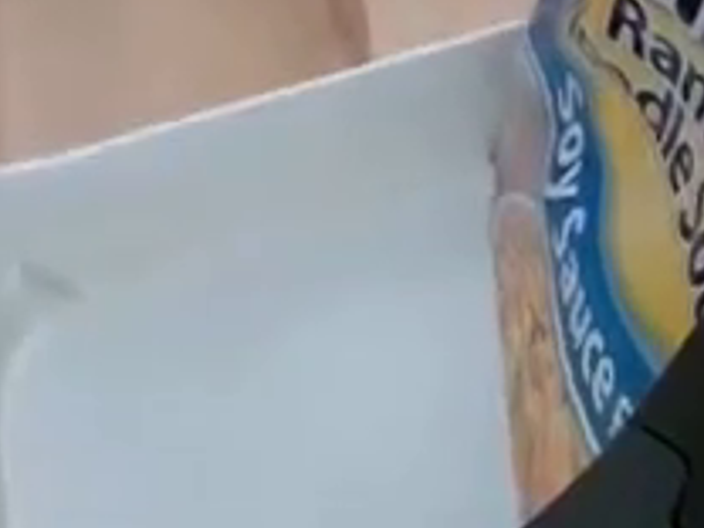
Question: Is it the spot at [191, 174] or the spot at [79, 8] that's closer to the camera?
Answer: the spot at [191, 174]

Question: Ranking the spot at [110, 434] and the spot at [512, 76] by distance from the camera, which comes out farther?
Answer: the spot at [110, 434]

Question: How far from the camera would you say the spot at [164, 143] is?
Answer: 0.209 metres

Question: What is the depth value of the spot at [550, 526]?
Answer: 0.064 metres

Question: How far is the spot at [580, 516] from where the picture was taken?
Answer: 0.063 metres

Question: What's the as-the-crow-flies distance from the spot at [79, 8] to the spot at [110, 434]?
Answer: 0.107 metres

